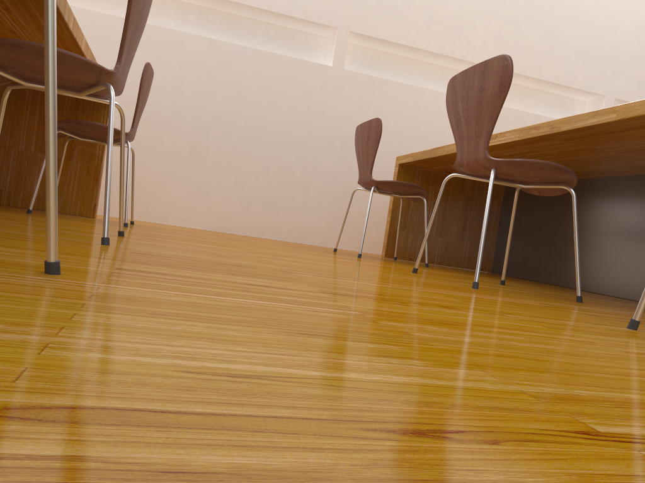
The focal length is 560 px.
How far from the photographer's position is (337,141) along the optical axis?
378 centimetres

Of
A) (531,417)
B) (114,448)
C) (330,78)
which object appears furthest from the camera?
(330,78)

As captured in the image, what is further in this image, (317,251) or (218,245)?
(317,251)

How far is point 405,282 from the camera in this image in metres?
1.44

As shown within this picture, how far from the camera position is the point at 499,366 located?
1.63 feet

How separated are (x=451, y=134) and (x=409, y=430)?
154 inches

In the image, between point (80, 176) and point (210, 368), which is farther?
point (80, 176)

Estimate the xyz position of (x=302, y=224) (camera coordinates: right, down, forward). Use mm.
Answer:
(-133, -116, 3750)

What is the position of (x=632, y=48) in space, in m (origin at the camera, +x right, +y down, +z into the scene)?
(2.43, -1.52, 4.37)

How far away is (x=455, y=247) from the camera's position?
11.2 ft

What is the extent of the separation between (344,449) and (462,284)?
1518 millimetres

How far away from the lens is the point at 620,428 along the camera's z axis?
35 centimetres

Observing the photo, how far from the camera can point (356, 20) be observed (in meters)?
3.77

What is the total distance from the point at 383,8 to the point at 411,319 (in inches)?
139

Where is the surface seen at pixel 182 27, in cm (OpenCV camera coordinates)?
(-92, -141, 369)

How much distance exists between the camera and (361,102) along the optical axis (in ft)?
12.5

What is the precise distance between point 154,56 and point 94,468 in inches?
142

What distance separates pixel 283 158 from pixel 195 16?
3.63 feet

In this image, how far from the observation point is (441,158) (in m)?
2.84

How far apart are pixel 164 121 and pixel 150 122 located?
9 centimetres

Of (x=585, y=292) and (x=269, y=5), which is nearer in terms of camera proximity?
(x=585, y=292)

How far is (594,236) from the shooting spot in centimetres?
270

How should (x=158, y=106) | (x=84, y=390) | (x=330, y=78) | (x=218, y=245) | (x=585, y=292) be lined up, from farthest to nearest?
1. (x=330, y=78)
2. (x=158, y=106)
3. (x=585, y=292)
4. (x=218, y=245)
5. (x=84, y=390)
